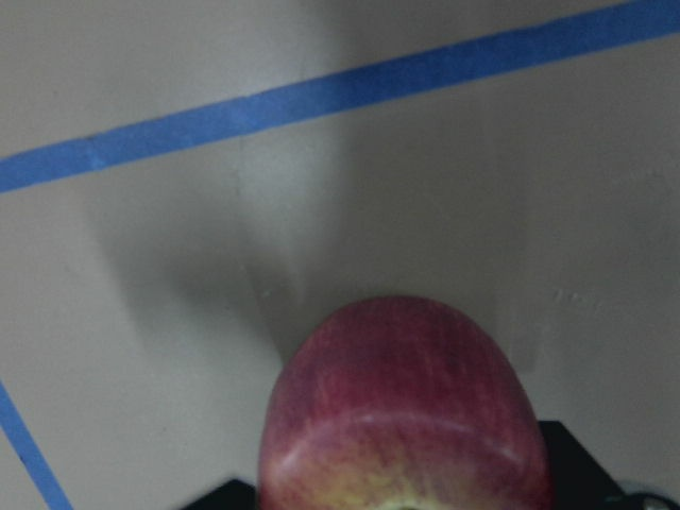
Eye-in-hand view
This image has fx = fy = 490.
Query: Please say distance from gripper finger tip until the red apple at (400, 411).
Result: approximately 2.1 in
